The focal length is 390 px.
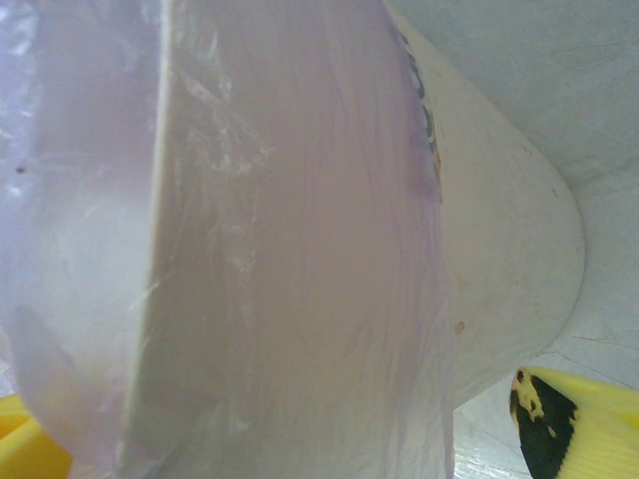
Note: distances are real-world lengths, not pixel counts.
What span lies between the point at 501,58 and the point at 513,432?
0.963 ft

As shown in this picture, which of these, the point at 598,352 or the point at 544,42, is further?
the point at 544,42

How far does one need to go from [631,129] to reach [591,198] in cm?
4.8

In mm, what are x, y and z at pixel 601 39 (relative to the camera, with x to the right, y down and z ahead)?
(198, -140, 269)

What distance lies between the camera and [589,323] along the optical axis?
0.260 metres

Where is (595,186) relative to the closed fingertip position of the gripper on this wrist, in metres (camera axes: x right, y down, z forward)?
(0.190, -0.072, 0.172)

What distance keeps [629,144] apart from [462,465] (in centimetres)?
26.6

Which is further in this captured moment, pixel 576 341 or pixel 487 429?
pixel 487 429

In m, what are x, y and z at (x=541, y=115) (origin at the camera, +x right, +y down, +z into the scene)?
(0.171, -0.095, 0.293)

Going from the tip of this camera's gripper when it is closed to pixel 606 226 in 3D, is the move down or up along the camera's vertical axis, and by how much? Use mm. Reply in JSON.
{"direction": "up", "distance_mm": 45}

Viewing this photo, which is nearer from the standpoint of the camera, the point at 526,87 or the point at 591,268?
the point at 591,268

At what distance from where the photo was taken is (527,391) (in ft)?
0.284

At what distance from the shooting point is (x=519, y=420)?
0.296 ft

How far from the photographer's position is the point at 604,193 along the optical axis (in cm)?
26.1

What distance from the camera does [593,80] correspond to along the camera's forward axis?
0.270m

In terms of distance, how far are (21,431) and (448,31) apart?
0.405 metres

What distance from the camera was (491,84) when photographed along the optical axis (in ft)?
1.059

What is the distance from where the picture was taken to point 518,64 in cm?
30.8

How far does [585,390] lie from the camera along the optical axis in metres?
0.077

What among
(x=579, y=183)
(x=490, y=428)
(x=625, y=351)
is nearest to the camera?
(x=625, y=351)

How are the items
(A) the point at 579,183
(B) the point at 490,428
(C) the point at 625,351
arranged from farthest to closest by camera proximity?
1. (B) the point at 490,428
2. (A) the point at 579,183
3. (C) the point at 625,351

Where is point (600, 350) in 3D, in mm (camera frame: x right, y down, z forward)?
(187, 72, 255)

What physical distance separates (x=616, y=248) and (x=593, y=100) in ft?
0.342

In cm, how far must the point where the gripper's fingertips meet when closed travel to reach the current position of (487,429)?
27.2

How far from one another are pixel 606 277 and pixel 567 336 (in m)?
0.047

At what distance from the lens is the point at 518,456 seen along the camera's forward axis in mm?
285
